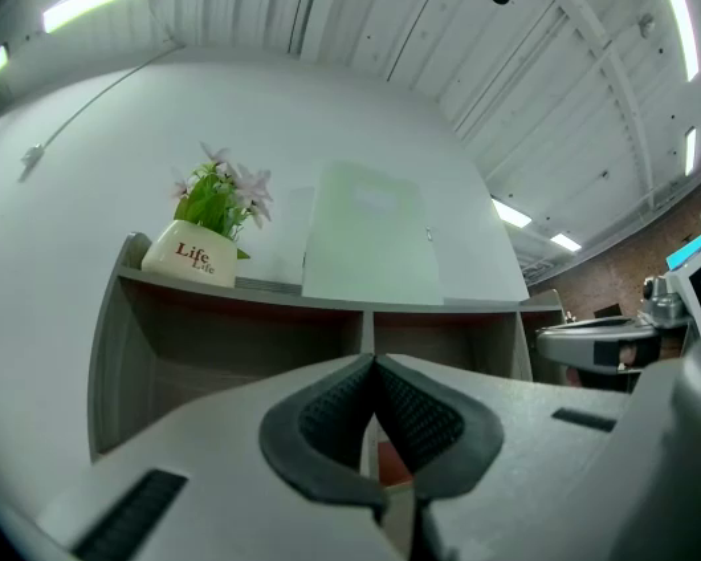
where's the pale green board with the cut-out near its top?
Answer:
it's standing on top of the grey shelf unit, against the wall.
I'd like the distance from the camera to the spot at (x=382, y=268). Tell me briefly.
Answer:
Depth: 32.8 cm.
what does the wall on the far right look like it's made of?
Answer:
it looks like it's made of brick.
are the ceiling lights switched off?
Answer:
no, the ceiling lights are on.
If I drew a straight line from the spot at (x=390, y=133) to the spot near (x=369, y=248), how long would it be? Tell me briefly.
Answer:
Approximately 64.5 cm.
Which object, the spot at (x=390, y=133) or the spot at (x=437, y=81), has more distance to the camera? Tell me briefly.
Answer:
My answer is the spot at (x=437, y=81).
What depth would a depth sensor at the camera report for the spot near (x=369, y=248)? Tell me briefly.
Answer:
Approximately 33.4 cm.
